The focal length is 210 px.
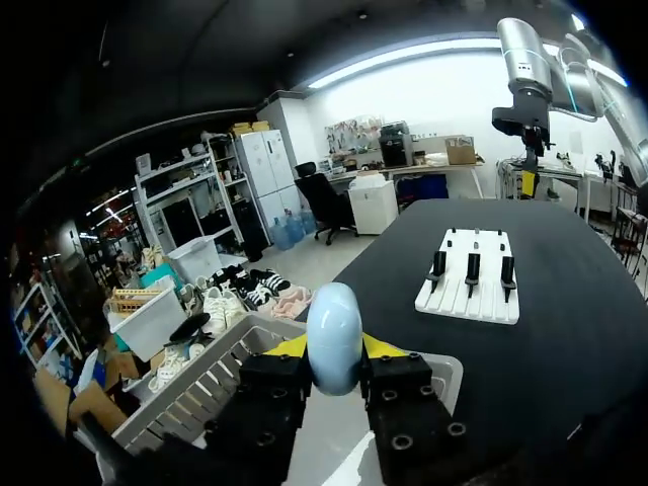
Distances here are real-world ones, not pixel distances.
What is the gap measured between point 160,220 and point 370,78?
3.935 meters

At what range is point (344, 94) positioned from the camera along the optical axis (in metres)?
2.976

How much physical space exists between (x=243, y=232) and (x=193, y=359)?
10.208 ft

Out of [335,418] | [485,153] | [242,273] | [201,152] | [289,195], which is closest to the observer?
[335,418]

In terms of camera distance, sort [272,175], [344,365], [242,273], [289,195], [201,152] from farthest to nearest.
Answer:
[289,195] > [272,175] > [201,152] > [242,273] > [344,365]

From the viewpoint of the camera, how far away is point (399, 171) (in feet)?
8.709

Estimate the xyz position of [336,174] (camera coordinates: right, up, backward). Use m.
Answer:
(-0.037, 1.360, -3.446)

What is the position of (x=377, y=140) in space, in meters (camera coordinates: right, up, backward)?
(0.622, 1.866, -3.084)

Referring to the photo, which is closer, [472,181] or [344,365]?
[344,365]

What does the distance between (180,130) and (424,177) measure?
4080 mm

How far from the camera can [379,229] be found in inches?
101.12

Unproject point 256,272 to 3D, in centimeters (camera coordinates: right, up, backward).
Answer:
(-38.3, -8.3, -94.5)

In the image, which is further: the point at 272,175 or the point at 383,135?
the point at 272,175

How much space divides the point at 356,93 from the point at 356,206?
7.089ft

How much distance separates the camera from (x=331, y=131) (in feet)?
11.398

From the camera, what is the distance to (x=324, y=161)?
12.146 ft

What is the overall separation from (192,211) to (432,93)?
3.727 m

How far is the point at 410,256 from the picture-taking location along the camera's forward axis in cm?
43.9

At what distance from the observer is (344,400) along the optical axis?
19.1cm

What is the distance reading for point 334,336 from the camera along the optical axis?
78 millimetres

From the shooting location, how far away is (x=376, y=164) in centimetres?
315.6

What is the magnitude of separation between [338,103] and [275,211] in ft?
7.359

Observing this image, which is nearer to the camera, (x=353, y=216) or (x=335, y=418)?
(x=335, y=418)
